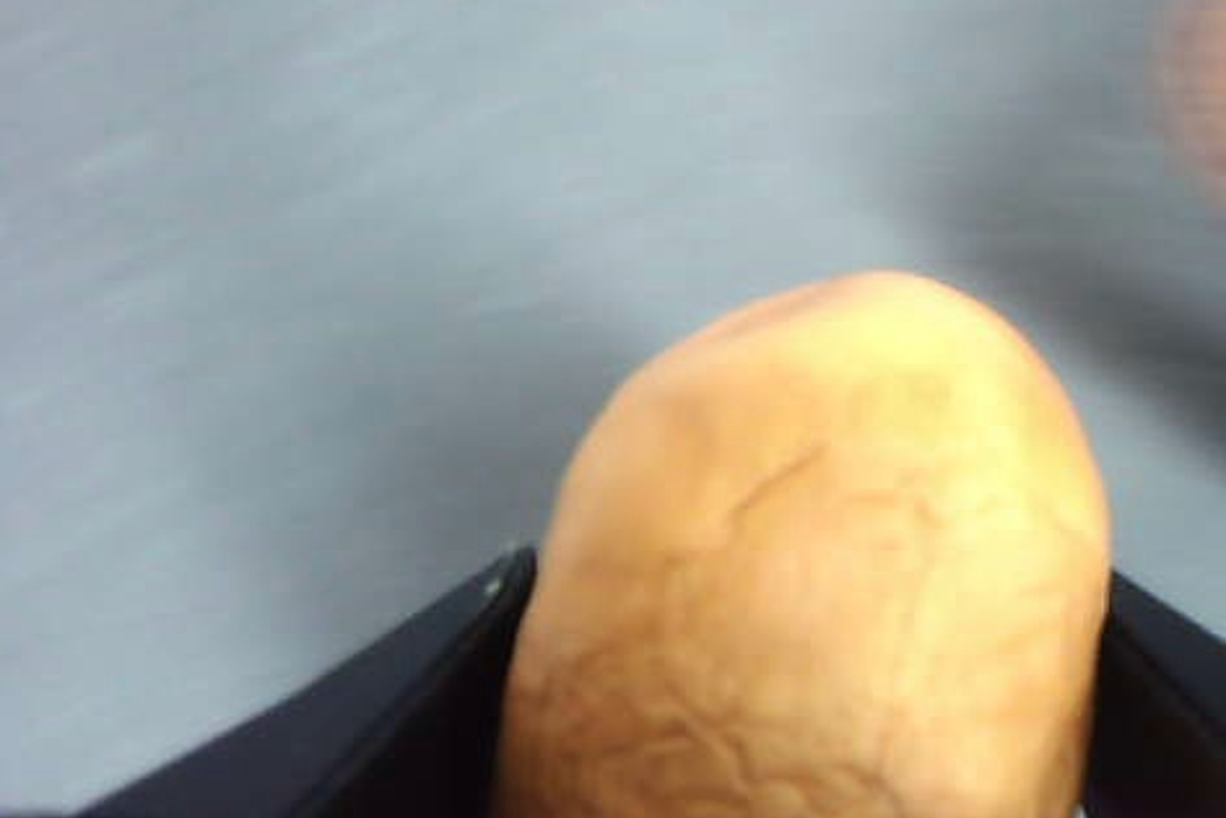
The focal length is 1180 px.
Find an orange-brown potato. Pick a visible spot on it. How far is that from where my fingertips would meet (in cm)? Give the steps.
Where the fingertips would meet: pixel (787, 582), depth ≈ 13.3 cm
Orange-brown potato: pixel (801, 699), depth ≈ 8.7 cm
Forward = object depth − fingertip depth = 8.7 − 13.3 = -4.6 cm
Right of the fingertips ≈ 0.1 cm
Down from the fingertips ≈ -0.1 cm
Straight-line distance = √(forward² + right² + down²) = √((-4.6)² + 0.1² + (-0.1)²) = 4.6 cm
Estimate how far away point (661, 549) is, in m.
0.09
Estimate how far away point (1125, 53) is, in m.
0.52
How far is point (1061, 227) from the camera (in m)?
0.48
